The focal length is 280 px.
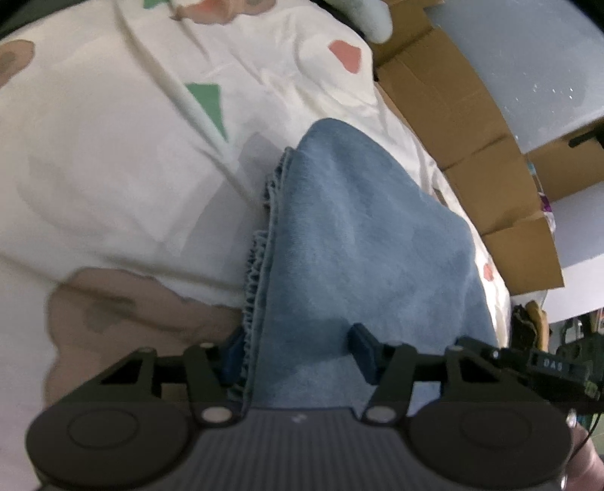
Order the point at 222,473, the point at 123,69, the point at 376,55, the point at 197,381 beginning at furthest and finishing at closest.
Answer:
the point at 376,55, the point at 123,69, the point at 197,381, the point at 222,473

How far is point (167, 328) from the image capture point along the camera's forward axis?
0.141 metres

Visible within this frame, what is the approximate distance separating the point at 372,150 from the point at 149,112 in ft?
0.540

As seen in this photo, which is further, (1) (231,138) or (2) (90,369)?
(1) (231,138)

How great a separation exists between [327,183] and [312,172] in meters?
0.011

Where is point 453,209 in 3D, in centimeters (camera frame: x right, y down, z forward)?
(31.5, -11.8, 50.0)

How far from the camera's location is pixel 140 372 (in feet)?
0.243

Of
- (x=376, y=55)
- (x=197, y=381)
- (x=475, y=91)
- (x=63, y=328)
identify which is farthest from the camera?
(x=376, y=55)

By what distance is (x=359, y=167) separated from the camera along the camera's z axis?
175 millimetres

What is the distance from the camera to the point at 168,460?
4.2cm

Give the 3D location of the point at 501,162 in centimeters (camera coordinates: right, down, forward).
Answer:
(46.2, -24.0, 48.2)

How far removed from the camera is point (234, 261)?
17.6 cm

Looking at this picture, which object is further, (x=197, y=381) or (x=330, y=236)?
(x=330, y=236)

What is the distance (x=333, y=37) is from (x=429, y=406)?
41.9 centimetres

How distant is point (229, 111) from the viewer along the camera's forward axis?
204mm

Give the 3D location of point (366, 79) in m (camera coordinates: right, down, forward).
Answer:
(0.105, -0.292, 0.355)

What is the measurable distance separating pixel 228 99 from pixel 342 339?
8.28 inches

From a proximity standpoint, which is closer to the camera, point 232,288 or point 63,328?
point 63,328

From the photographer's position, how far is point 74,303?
0.111 m

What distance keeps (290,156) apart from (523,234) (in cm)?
66.5

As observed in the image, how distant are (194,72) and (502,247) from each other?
73.7 centimetres

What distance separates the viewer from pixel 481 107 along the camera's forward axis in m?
0.440

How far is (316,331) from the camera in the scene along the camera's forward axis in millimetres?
132
